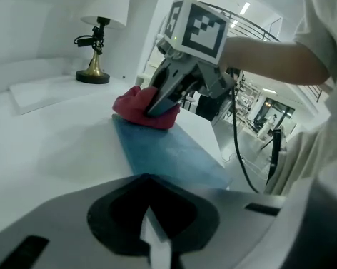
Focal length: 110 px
Report the point-to-point distance between pixel x=49, y=118 and the blue notebook at x=170, y=154.
Options: 3.1 cm | 11.5 cm | 5.9 cm | 22.3 cm
=> 22.3 cm
Note to self: check how much farther pixel x=154, y=55 is from the camera than pixel x=49, y=118.
Options: 498.6 cm | 79.0 cm | 145.9 cm | 269.8 cm
=> 79.0 cm
Tell me the distance from the viewpoint to the blue notebook at x=170, y=154.
Options: 2.3 cm | 8.9 cm | 4.5 cm | 17.4 cm
=> 17.4 cm
Tell me how far into the scene pixel x=220, y=54 sits, measured from the camera.
Options: 18.3 cm | 29.7 cm | 11.3 cm
=> 11.3 cm
How far would I have to move to get from pixel x=183, y=113 to pixel x=106, y=99 in a straight line?
Options: 12.5 cm | 26.1 cm | 18.1 cm
=> 26.1 cm
